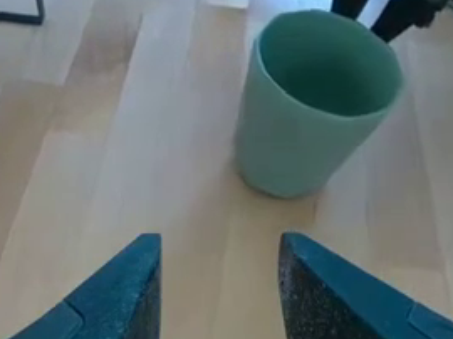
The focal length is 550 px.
Operator: Longest side of the green mug — how long?
[a] 209 millimeters
[b] 125 millimeters
Robot: b
Operator: What's the distance to the green mug from the camera position?
[a] 250 millimeters
[b] 372 millimeters
[c] 552 millimeters
Robot: b
Operator: width of the green mug?
[a] 80 millimeters
[b] 39 millimeters
[c] 19 millimeters
[d] 163 millimeters
Robot: a
